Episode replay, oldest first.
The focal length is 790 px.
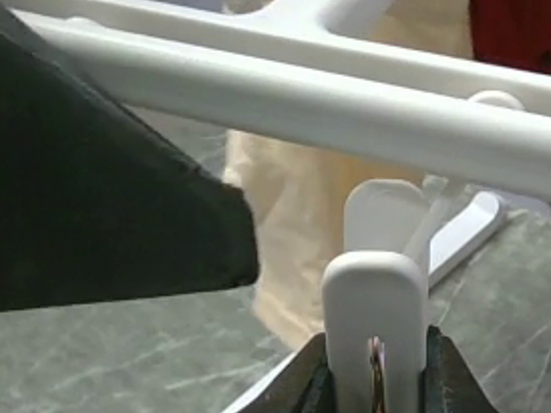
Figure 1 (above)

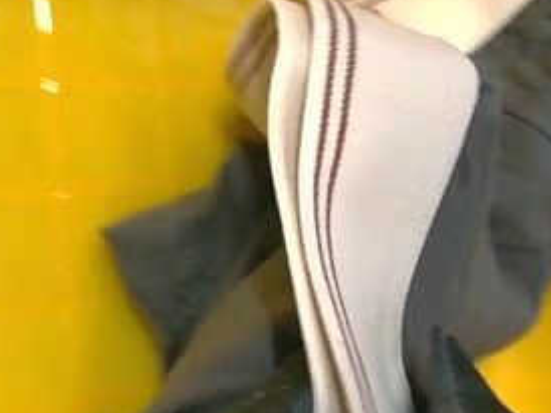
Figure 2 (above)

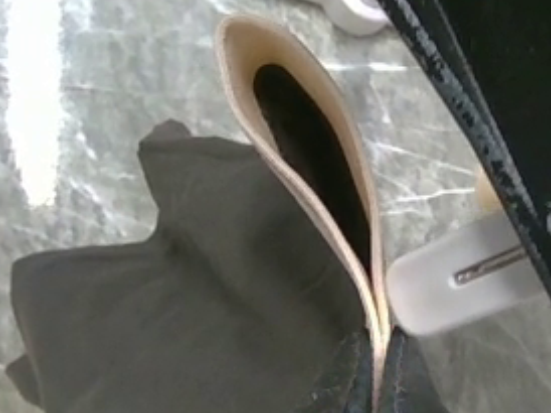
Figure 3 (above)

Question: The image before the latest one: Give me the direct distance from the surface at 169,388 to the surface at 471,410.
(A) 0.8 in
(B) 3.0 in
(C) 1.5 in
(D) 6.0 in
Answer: (B) 3.0 in

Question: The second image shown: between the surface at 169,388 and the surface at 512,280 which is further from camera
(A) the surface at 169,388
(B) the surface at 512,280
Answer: (B) the surface at 512,280

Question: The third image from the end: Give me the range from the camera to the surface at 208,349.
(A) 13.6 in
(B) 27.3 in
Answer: (B) 27.3 in

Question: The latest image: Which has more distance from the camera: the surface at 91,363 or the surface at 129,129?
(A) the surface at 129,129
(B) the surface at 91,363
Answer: (A) the surface at 129,129

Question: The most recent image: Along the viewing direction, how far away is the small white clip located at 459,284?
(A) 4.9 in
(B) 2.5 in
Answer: (A) 4.9 in

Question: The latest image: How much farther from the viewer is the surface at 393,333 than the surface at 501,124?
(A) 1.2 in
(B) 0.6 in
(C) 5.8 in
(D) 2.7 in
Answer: (A) 1.2 in

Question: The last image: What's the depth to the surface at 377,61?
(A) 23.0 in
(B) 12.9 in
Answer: (A) 23.0 in

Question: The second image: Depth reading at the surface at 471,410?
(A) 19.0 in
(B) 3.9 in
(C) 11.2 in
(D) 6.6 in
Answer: (B) 3.9 in

